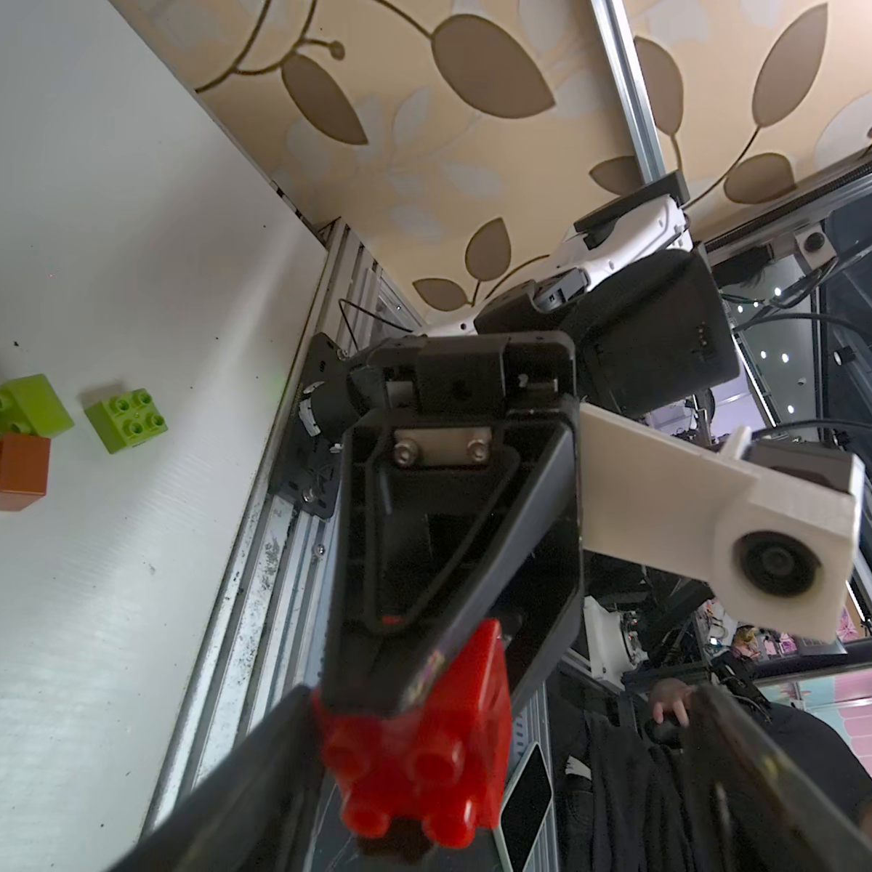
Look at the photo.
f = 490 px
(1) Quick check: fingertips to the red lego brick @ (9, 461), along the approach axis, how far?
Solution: About 6.2 inches
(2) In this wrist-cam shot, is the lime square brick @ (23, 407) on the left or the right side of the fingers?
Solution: Left
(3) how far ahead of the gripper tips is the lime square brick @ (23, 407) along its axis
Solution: About 7.1 inches
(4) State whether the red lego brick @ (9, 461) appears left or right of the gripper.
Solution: Left
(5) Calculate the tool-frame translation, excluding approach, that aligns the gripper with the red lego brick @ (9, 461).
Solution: Left: 10.2 inches, then down: 1.5 inches
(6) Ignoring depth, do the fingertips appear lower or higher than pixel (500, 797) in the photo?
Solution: Higher
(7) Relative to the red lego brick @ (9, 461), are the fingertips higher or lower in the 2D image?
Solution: Lower
